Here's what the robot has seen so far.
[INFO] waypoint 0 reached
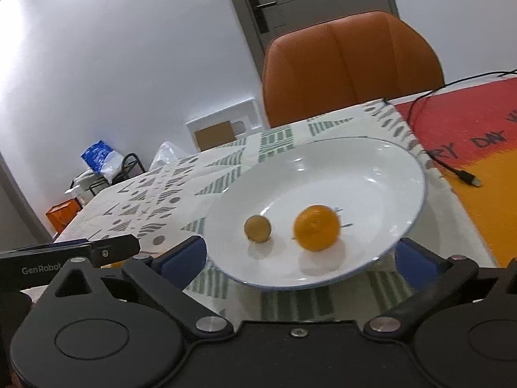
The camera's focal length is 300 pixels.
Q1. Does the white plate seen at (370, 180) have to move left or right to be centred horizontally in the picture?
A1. left

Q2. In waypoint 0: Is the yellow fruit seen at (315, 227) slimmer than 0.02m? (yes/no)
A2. No

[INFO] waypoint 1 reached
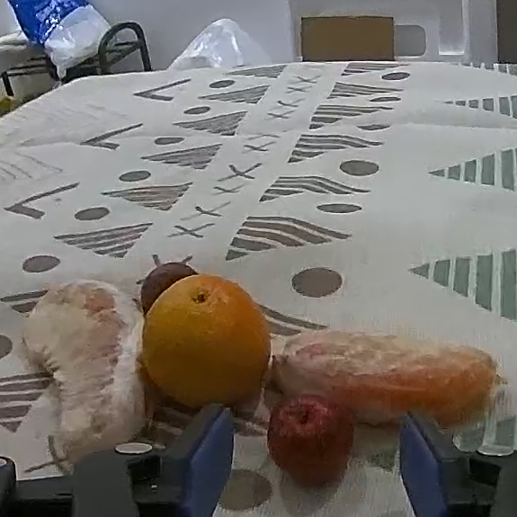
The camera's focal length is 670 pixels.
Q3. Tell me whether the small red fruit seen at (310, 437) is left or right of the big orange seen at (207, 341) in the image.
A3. right

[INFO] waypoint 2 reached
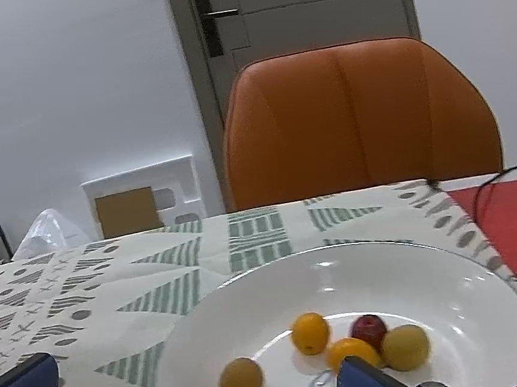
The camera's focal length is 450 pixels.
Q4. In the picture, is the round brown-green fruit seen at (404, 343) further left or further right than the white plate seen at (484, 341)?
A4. left

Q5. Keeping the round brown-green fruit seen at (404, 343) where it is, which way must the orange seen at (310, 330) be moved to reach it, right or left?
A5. right

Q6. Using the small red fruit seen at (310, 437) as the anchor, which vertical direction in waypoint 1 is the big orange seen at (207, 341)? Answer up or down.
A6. up

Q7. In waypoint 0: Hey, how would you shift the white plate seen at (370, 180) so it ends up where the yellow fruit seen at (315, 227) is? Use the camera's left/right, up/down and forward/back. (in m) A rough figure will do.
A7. 0.06 to the left, 0.03 down, 0.07 back

